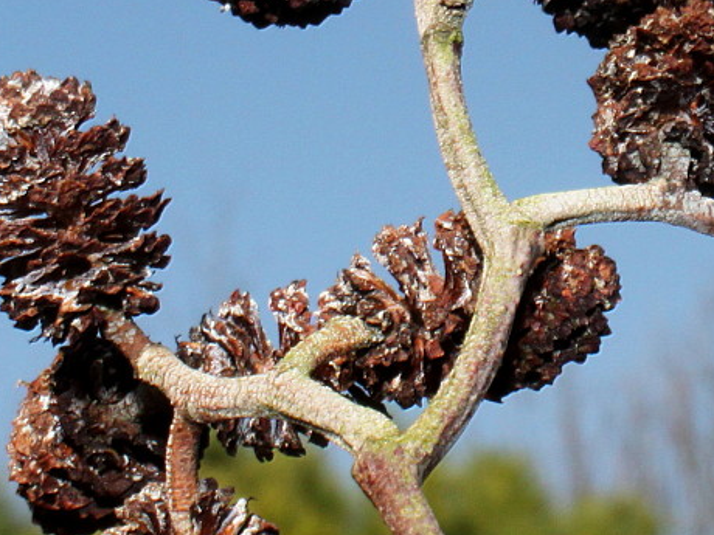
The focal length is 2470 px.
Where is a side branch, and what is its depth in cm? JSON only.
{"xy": [259, 386], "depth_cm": 11.6}
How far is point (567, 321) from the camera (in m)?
0.119
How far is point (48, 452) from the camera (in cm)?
12.3
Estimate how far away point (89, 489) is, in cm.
12.4
